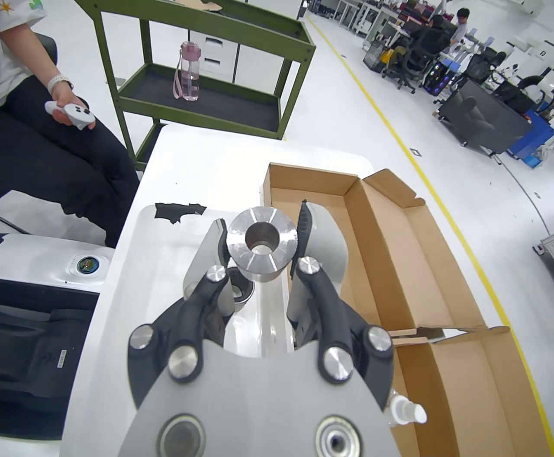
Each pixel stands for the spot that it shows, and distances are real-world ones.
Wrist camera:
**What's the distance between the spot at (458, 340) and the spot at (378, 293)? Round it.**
14 centimetres.

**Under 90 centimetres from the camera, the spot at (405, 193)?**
Yes.

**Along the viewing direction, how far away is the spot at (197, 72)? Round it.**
82 centimetres.

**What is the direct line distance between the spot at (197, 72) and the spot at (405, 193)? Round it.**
89 centimetres.

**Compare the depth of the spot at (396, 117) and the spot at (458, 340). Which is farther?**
The spot at (396, 117).

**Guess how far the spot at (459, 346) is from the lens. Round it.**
32 centimetres.

